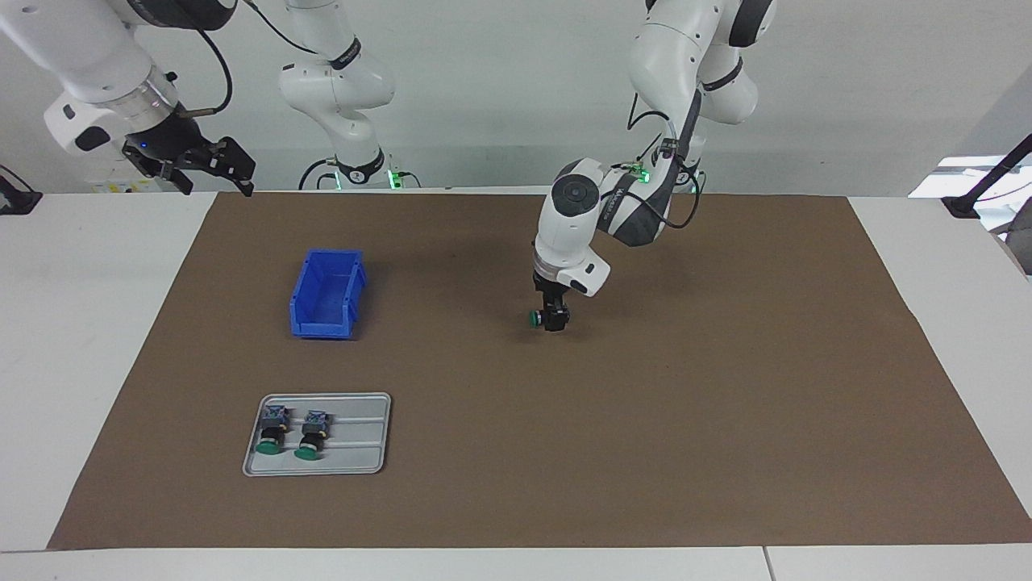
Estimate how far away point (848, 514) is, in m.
0.823
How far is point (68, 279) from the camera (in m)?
1.067
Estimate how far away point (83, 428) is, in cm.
87.9
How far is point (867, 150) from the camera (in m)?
1.957
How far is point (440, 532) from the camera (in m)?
0.794
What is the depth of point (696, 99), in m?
0.751
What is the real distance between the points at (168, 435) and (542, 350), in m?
0.689
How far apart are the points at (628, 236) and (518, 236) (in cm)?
42.9
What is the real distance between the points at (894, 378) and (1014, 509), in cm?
26.0
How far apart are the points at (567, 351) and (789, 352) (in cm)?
44.8
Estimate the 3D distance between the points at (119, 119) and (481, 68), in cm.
125.5
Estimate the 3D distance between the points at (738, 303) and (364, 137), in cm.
94.8
